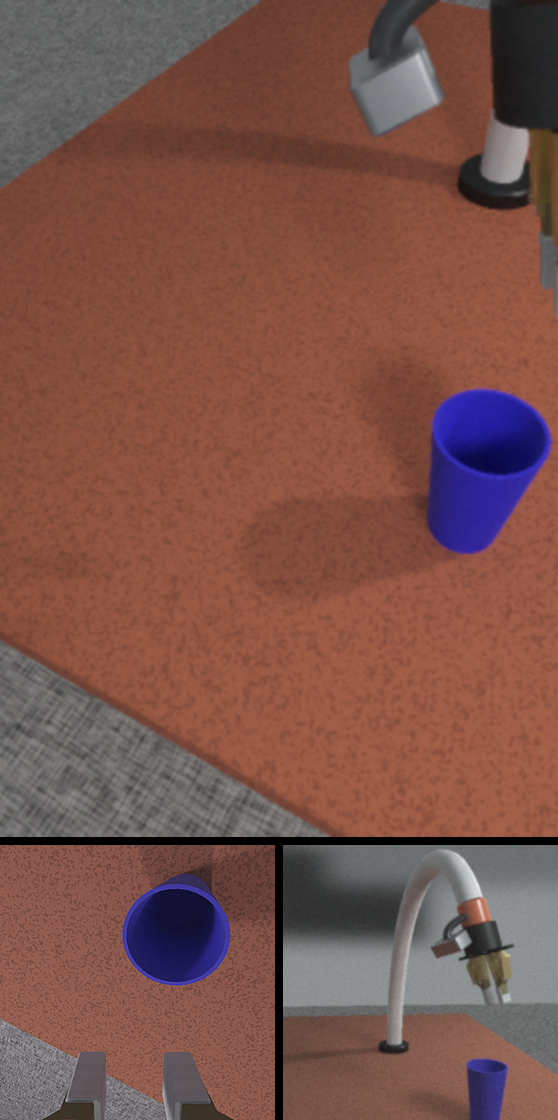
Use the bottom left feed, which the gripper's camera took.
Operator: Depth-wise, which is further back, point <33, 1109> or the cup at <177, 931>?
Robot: Point <33, 1109>.
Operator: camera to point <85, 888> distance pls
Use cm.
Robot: Roughly 31.8 cm.
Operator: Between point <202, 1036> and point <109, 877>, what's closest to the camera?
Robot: Point <109, 877>.
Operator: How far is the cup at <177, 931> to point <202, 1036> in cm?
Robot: Roughly 14.5 cm.
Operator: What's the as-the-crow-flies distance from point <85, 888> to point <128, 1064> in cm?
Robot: Roughly 24.1 cm.
